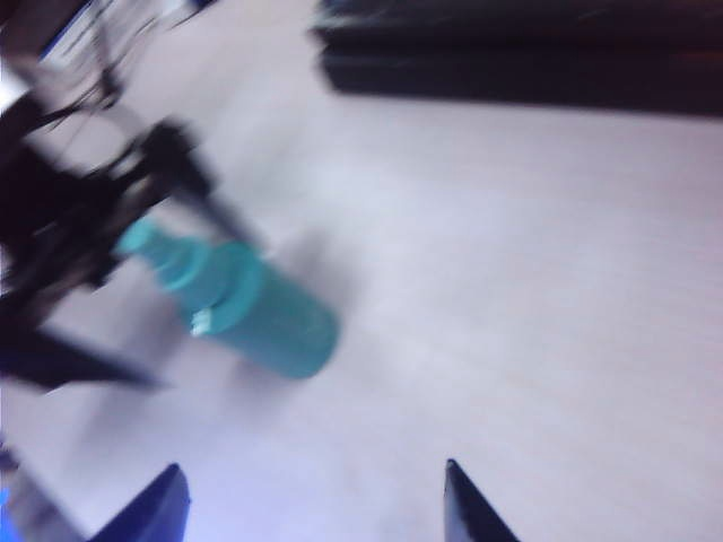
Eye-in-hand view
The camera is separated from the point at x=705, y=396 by 8 in.
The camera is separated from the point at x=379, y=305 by 11 in.
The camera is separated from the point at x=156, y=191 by 11 in.
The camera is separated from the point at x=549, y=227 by 10 in.
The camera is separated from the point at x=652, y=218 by 9 in.
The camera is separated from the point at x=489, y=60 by 11 in.
